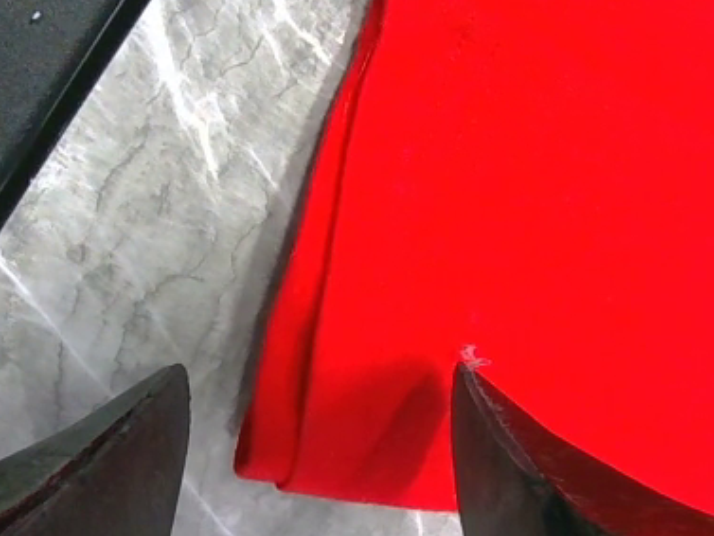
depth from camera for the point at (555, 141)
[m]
0.16 metres
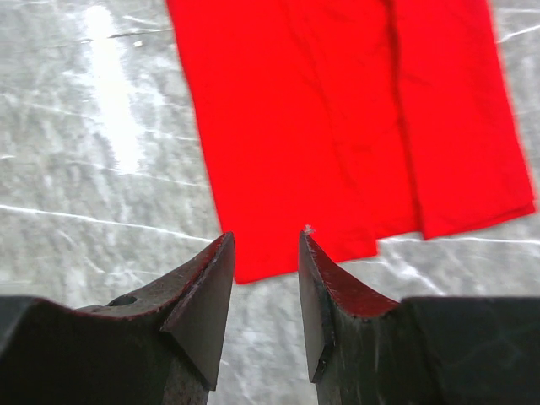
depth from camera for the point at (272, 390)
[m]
0.27 metres
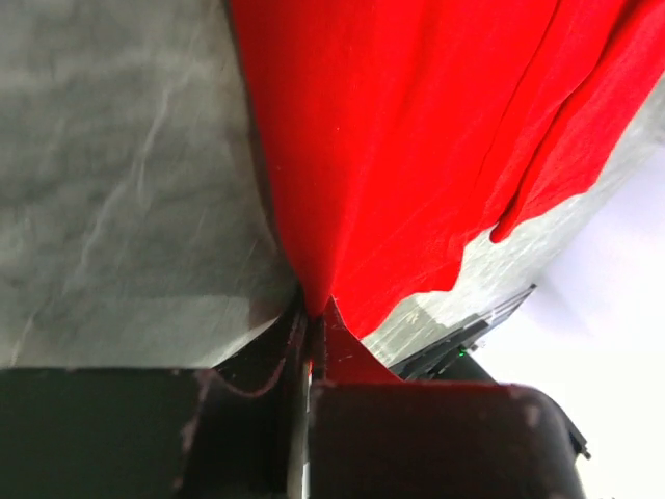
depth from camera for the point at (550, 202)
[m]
0.28 metres
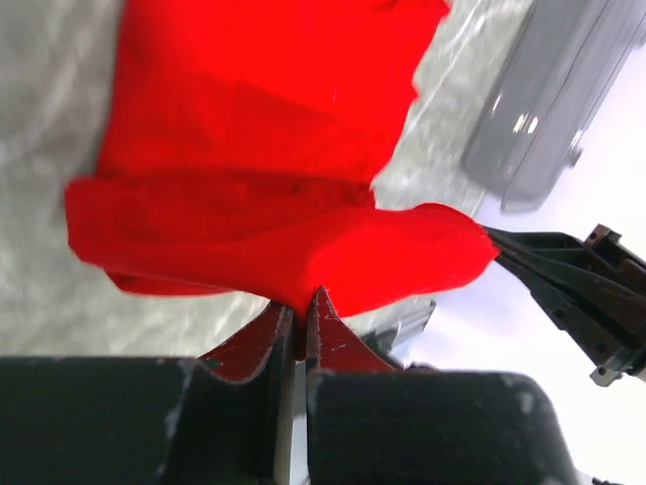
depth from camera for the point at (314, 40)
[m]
0.25 metres
